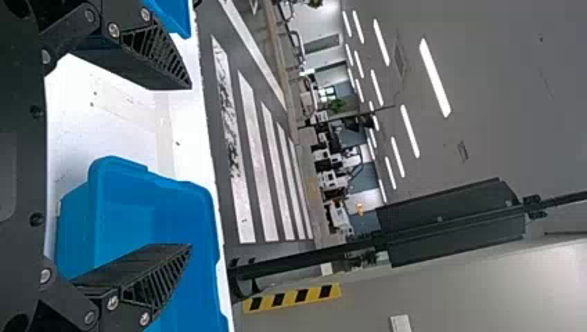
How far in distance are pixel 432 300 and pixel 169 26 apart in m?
2.331

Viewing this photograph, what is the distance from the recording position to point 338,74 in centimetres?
823.2

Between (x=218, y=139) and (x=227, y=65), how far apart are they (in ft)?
3.986

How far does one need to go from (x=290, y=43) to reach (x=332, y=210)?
5.132 m

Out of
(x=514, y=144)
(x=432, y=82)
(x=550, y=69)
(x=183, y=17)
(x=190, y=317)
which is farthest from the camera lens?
(x=432, y=82)

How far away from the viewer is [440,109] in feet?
15.442

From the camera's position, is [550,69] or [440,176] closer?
[550,69]

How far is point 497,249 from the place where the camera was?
2.267 meters

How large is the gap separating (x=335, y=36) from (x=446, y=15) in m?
4.634

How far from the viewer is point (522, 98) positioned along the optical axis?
267.4cm

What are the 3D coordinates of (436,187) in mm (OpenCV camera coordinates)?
(2694, 445, 5825)

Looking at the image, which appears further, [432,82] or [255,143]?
[432,82]

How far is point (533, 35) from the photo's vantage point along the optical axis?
2367 mm

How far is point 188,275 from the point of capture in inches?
18.28

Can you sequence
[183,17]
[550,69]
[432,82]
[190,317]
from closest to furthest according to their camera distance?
1. [190,317]
2. [183,17]
3. [550,69]
4. [432,82]

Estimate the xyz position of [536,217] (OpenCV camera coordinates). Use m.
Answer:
(1.187, 0.266, 1.484)

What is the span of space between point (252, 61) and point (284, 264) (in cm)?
406.3

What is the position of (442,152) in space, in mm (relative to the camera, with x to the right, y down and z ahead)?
(2454, -200, 5099)

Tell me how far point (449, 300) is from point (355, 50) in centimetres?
675.3

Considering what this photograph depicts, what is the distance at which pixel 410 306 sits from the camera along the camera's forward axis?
215.0 cm

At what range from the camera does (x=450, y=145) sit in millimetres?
4660

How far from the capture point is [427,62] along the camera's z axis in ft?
15.039

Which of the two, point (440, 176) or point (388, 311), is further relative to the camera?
point (440, 176)
